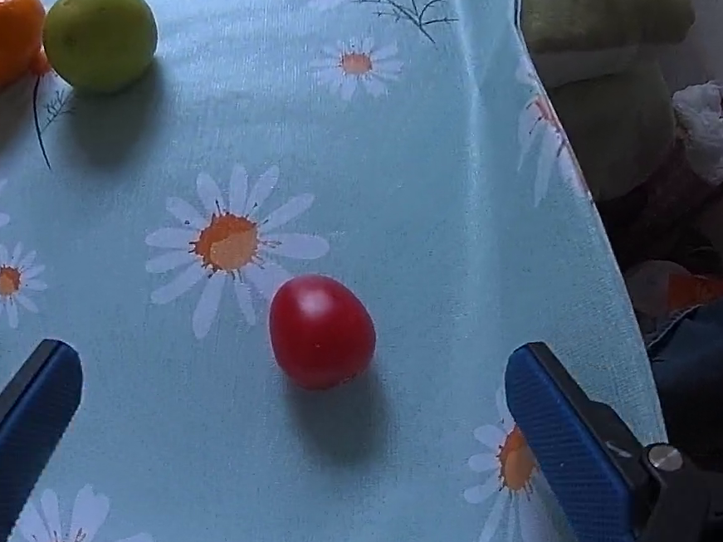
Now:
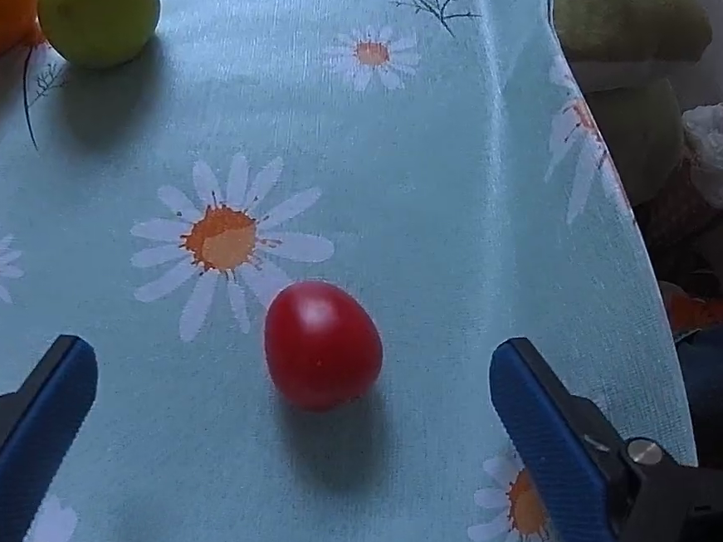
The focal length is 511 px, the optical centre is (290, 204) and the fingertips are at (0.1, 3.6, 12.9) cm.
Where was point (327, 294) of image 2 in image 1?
[324, 285]
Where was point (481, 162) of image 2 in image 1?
[462, 158]
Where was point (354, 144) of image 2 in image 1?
[344, 149]
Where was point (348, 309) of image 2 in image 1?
[343, 298]
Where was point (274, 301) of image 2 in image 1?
[276, 295]
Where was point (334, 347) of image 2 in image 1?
[332, 332]
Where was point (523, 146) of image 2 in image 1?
[498, 141]
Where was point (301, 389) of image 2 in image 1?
[304, 371]
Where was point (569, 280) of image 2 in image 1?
[538, 261]
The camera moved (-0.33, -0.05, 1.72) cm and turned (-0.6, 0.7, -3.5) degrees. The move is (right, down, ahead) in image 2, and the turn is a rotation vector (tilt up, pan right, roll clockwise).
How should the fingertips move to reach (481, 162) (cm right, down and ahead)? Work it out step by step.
Same point in image 1: (462, 158)
Lens distortion: too large to triangulate
Estimated depth ≈ 17.5 cm
Right of the camera ≈ 6.9 cm
Down from the camera ≈ -1.5 cm
From the fingertips = (right, down, depth) - fingertips = (6.9, -1.5, 17.5) - (0.1, 3.6, 12.9) = (6.8, -5.1, 4.6) cm
Between the fingers? no
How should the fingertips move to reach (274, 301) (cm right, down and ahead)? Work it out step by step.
Same point in image 1: (276, 295)
Lens distortion: small
With the camera's turn undone = (276, 295) rotated by (0.6, -0.7, 3.5) degrees = (264, 288)
Disparity in y = 288 - 301 = -13 px
Pixels from centre = 288 - 204 = 84 px
Depth = (focal length × move down - pixels from centre × move ahead) / disparity = (511 × (-0.05) - 84 × 1.72) / (-13) = (-25.55 - 144.48) / (-13) = -170.03 / (-13) = 13.1 cm
Right of the camera = (x - centre x) × depth / focal length = (274 - 290) × 13.1 / 511 = -0.4 cm
Down from the camera = (y - centre y) × depth / focal length = (301 - 204) × 13.1 / 511 = 2.5 cm
From the fingertips = (right, down, depth) - fingertips = (-0.4, 2.5, 13.1) - (0.1, 3.6, 12.9) = (-0.5, -1.1, 0.2) cm
Between the fingers? maybe
